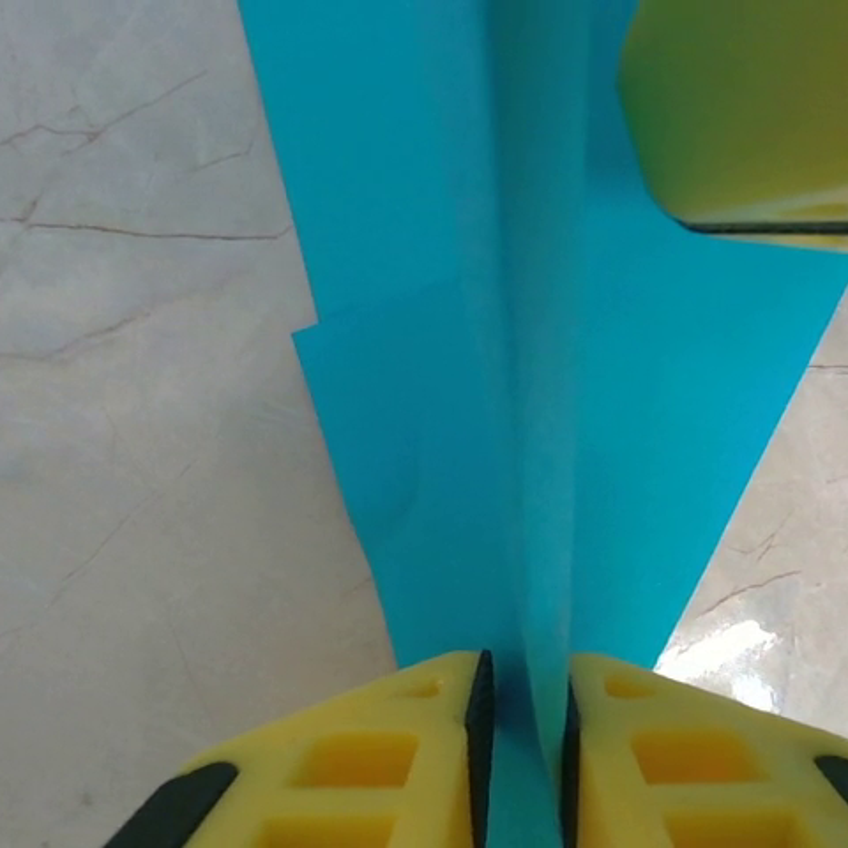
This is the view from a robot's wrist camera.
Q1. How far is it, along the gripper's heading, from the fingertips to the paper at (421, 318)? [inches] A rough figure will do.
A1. 1

